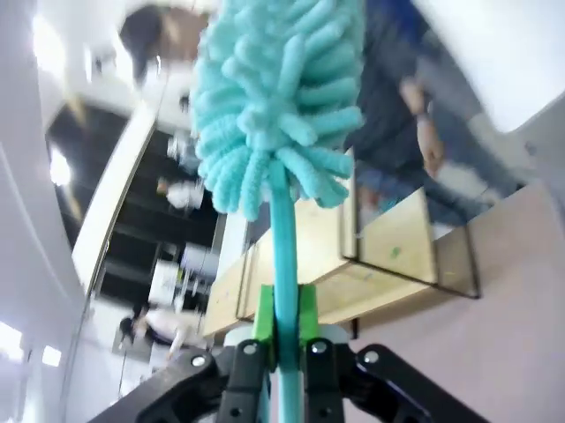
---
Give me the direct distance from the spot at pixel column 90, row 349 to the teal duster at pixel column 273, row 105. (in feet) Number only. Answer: 20.9
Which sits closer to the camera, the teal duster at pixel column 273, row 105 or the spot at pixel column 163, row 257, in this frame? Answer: teal duster at pixel column 273, row 105
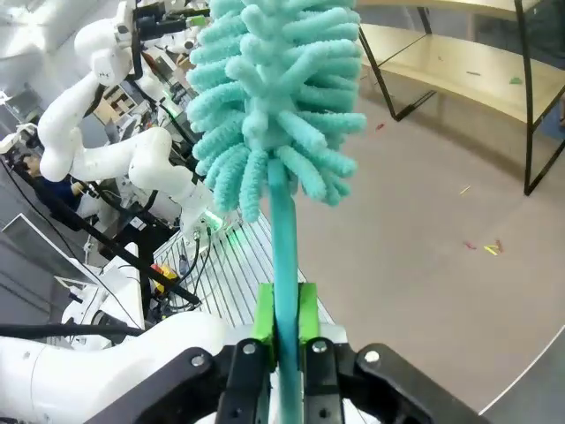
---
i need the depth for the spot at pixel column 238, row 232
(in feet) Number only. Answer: 3.5
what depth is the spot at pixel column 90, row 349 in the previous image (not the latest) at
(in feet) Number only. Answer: 15.7
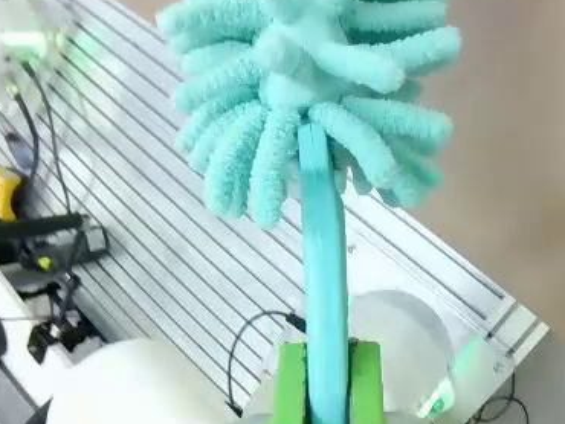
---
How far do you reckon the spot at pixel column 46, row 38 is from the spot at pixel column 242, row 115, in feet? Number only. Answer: 2.9
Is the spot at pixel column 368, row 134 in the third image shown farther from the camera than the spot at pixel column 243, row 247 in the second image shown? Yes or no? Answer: no
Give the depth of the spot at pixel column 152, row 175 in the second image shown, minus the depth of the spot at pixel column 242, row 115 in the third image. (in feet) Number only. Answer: 2.5
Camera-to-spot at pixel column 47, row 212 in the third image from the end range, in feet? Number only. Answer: 8.9
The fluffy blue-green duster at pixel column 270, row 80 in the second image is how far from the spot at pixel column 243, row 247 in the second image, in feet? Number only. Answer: 3.1
